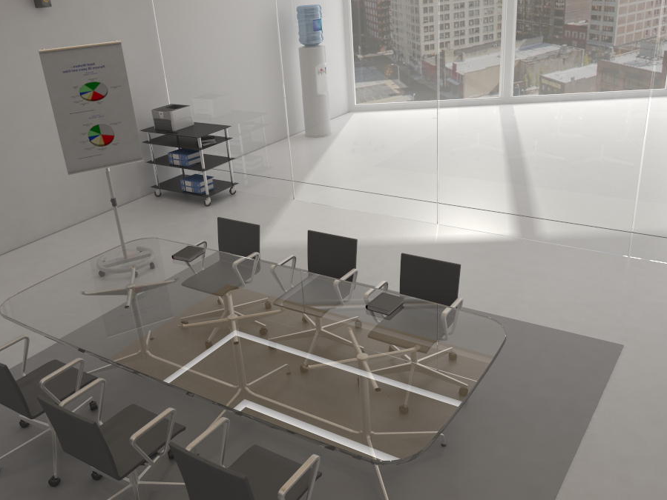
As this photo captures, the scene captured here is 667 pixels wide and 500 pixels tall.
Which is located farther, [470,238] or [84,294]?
[470,238]

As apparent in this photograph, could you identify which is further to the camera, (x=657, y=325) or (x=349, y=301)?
(x=657, y=325)

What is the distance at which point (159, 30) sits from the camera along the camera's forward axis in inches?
316

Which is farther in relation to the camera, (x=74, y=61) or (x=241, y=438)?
(x=74, y=61)

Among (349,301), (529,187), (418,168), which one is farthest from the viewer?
(418,168)

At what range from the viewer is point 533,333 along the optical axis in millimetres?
4852

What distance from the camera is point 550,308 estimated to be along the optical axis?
5177 mm

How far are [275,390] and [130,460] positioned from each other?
0.80 meters

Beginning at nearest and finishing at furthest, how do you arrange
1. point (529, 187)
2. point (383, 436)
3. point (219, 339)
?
point (383, 436), point (219, 339), point (529, 187)

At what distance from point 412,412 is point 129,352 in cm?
162

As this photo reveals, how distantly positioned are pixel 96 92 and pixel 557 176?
13.6 ft

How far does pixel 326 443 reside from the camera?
285cm

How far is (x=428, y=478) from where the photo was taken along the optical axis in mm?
3594

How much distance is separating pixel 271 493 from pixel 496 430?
5.10ft

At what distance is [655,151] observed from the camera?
5.46 m

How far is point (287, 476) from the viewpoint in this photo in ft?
10.1

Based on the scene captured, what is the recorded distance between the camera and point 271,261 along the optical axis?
6.31 metres

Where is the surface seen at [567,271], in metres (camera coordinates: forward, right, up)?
(5.73, 2.04, -0.19)

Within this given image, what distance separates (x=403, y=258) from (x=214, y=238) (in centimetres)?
309

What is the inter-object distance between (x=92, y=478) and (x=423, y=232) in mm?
4034

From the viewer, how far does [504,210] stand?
6.41m

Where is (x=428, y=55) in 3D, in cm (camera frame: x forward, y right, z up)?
(624, 90, 185)

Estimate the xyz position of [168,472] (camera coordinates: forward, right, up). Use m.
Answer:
(3.77, -0.95, -1.28)
